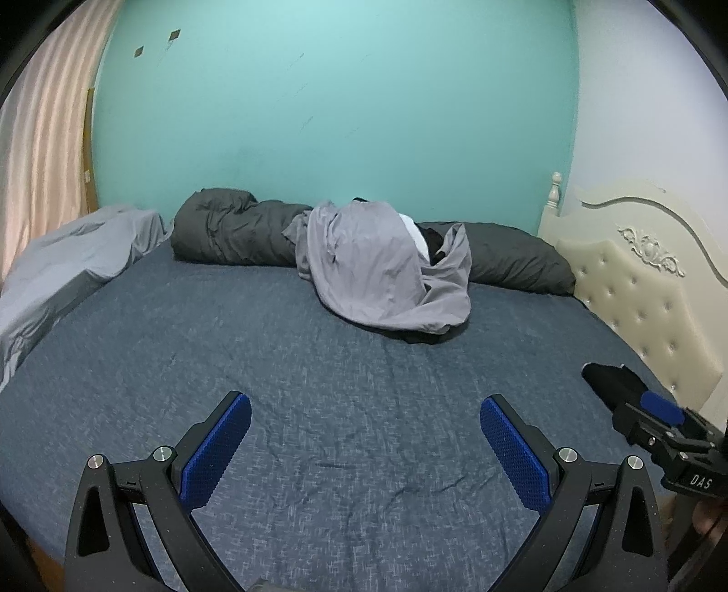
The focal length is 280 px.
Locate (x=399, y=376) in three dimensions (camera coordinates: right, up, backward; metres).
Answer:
(0.078, -0.149, -0.600)

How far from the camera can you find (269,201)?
1.14m

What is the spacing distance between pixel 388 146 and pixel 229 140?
0.77 metres

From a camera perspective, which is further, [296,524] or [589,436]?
[589,436]

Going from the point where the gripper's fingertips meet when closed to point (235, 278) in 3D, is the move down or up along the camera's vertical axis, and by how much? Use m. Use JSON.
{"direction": "up", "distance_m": 0.137}

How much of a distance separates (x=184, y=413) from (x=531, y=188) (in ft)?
5.54

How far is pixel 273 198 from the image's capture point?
48.08 inches

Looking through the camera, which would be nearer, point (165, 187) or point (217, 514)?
point (217, 514)

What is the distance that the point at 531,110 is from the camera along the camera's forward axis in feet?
3.18

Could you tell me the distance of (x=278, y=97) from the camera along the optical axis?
96.6 cm

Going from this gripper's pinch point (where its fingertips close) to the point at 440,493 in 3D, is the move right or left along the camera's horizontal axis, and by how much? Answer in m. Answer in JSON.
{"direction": "right", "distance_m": 0.126}

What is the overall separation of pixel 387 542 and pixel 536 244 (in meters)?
1.31

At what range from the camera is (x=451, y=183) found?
1.23 meters

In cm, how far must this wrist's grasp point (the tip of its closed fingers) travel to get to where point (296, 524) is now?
33.7

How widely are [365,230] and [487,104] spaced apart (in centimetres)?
95.3

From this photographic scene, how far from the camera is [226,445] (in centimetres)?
8.4

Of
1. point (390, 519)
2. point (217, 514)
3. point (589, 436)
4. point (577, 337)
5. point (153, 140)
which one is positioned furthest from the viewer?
point (153, 140)

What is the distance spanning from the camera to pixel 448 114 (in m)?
1.04

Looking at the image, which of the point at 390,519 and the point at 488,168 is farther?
the point at 488,168

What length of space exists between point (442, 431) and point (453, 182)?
1.16 metres

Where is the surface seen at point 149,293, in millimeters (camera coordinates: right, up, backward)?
(-687, 50, -702)

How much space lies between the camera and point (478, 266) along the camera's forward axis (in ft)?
3.48

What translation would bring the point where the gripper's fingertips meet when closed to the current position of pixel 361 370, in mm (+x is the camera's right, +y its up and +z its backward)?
(-7, -100, -471)

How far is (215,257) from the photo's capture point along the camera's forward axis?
2.974 feet

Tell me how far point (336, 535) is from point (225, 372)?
386mm

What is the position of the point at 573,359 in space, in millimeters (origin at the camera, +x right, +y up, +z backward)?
(670, -160, -701)

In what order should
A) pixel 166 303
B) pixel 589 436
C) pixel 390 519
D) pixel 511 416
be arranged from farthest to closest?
pixel 166 303 > pixel 589 436 > pixel 390 519 > pixel 511 416
